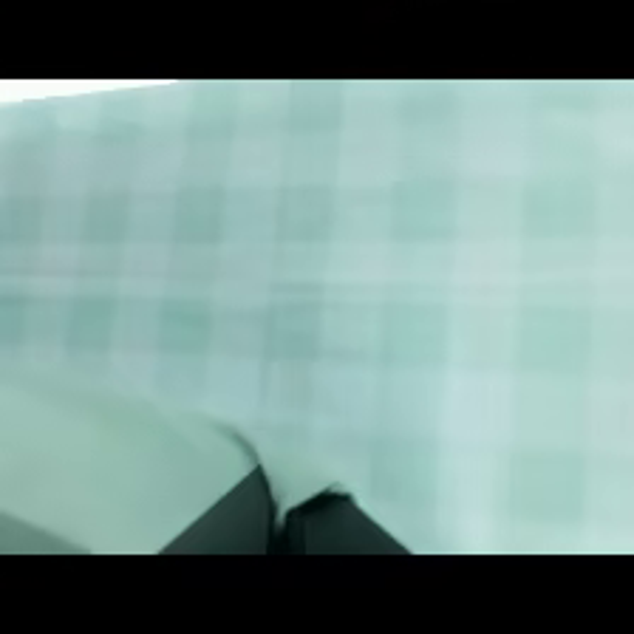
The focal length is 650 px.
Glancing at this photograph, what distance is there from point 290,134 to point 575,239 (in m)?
0.201

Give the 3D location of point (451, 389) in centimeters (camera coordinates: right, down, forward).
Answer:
(10.5, 2.2, 38.7)

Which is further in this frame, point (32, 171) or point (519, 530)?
point (32, 171)

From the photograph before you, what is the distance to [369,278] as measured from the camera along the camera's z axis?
1.364ft

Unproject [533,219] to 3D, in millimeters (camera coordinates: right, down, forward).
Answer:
(153, -79, 386)

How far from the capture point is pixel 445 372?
0.390 metres

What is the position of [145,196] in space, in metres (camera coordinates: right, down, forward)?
(-0.097, -0.117, 0.486)

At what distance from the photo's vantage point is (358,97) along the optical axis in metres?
0.439

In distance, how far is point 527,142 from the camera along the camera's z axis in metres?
0.394

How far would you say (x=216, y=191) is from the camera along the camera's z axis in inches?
18.33

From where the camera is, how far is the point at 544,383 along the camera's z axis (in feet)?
1.209

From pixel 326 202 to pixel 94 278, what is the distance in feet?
0.615

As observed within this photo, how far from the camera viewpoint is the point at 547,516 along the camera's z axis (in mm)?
356

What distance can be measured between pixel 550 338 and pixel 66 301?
0.345 meters

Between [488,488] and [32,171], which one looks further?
[32,171]

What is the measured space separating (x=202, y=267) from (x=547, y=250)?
0.226m

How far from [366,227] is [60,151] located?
265mm

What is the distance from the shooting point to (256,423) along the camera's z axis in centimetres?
42.9

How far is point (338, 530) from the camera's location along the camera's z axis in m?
0.142

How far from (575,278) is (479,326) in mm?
59
